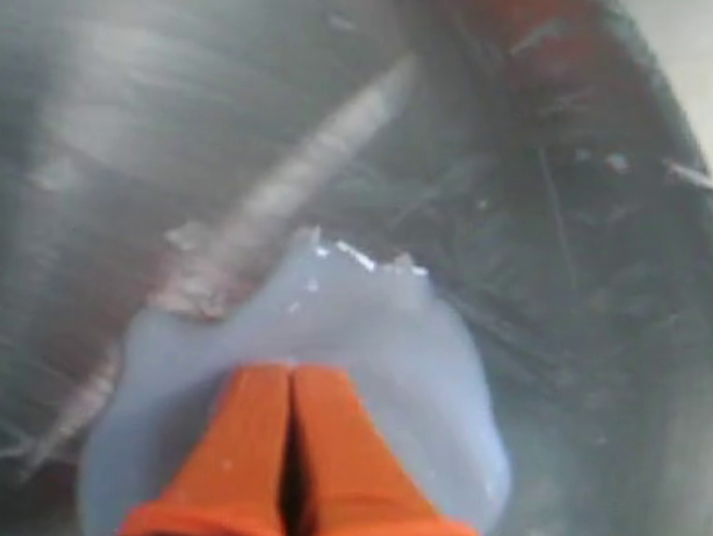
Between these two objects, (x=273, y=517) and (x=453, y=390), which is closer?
(x=273, y=517)

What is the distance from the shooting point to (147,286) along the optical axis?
104 mm

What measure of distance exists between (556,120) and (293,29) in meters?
0.038

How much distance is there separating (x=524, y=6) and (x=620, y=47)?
0.59 inches

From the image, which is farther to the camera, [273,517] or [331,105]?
[331,105]

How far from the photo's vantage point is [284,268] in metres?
0.110

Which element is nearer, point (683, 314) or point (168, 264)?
point (168, 264)

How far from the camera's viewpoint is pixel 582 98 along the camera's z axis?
118mm

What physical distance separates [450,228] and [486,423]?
29 mm

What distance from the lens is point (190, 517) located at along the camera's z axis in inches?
3.17

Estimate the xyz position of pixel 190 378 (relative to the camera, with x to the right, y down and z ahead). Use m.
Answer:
(-0.020, 0.013, 0.108)

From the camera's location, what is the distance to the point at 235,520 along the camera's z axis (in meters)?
0.080

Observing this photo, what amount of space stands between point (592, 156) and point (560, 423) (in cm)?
3.9

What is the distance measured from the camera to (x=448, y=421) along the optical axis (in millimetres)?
124

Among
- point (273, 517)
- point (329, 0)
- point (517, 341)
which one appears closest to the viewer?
point (273, 517)

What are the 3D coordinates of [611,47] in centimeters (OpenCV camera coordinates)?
(3.3, -2.9, 11.7)

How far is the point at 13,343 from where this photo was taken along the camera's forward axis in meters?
0.099

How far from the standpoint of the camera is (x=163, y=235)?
0.337ft

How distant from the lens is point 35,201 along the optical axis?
3.79 inches

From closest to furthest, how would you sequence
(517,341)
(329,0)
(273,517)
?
1. (273,517)
2. (329,0)
3. (517,341)

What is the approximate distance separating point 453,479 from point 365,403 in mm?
18

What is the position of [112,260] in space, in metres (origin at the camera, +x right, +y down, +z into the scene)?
(-0.028, -0.001, 0.101)
